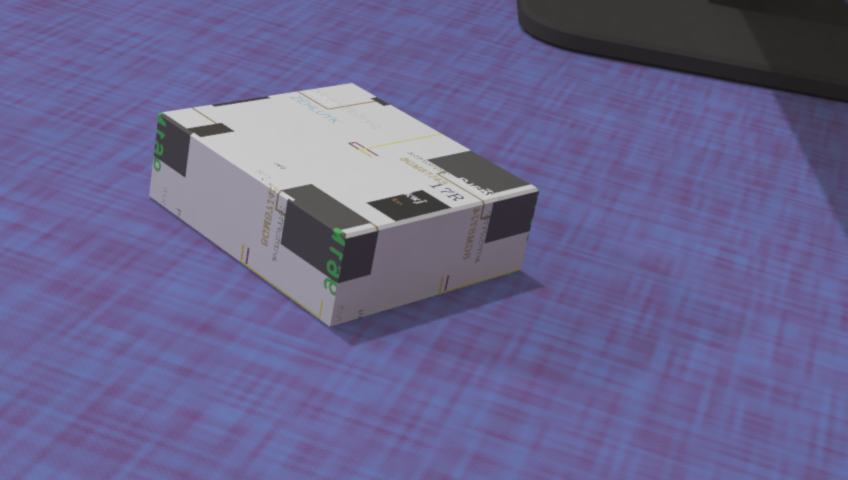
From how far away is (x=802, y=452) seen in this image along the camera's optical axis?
1.238 feet

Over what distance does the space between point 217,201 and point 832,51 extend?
357 mm

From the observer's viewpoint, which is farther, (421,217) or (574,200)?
(574,200)

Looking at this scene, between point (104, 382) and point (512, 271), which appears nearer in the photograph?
point (104, 382)

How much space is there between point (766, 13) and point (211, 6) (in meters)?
0.267

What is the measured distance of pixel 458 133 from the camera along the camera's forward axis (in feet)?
1.731

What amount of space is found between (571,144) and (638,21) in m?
0.140

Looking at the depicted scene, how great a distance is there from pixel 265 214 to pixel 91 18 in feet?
0.653

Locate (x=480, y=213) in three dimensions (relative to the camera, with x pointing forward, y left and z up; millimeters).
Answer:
(413, -15, 7)

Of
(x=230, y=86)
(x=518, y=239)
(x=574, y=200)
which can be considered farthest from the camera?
(x=230, y=86)

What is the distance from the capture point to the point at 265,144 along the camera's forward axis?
41.9cm

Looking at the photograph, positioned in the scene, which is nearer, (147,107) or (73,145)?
(73,145)

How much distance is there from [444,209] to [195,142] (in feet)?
0.237

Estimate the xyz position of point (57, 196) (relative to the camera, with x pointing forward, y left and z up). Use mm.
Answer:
(428, 104, 12)

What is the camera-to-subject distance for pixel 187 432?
33.7cm

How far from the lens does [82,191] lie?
0.434 metres

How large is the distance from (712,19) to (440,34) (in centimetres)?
13.7

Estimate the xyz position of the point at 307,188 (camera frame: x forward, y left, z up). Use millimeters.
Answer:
(398, 31, 14)

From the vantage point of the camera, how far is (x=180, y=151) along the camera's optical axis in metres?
0.422

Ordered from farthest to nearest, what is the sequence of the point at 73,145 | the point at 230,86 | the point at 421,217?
the point at 230,86
the point at 73,145
the point at 421,217

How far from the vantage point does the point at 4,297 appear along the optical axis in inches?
14.73

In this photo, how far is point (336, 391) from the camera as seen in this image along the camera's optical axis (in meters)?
0.363

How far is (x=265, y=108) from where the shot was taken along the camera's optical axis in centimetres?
44.3
